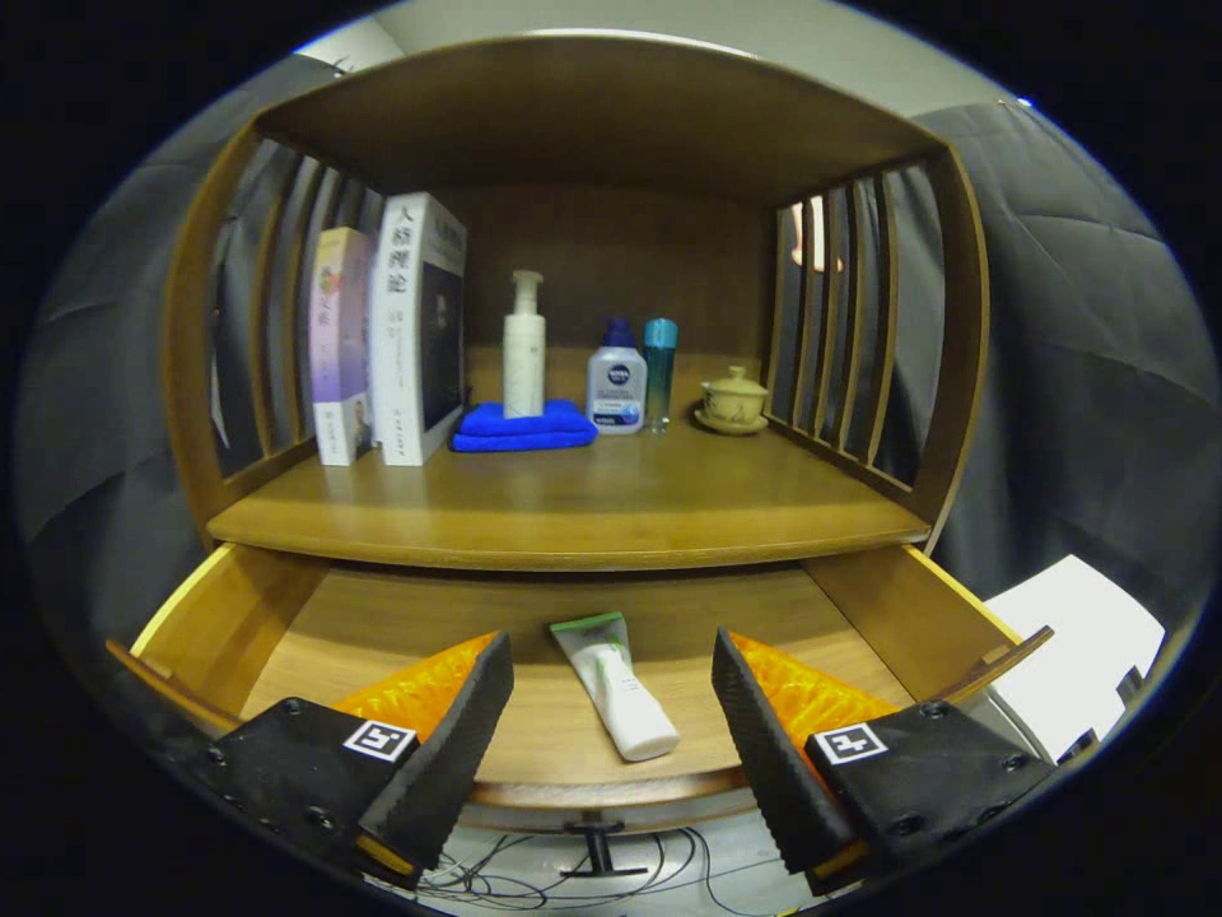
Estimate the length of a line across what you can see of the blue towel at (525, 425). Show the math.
Actual size ≈ 12.6 cm
Edges: (459, 428), (592, 423)
Apparent size = √((592 - 459)² + (428 - 423)²) = 133 px
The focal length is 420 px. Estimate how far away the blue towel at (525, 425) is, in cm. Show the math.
Depth = focal length · actual size / apparent size = 420 · 12.6 / 133 = 39.8 cm
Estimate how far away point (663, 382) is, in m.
0.457
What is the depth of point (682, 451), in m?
0.406
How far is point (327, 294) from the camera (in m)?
0.251
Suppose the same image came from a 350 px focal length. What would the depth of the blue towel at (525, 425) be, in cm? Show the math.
Depth = focal length · actual size / apparent size = 350 · 12.6 / 133 = 33.2 cm
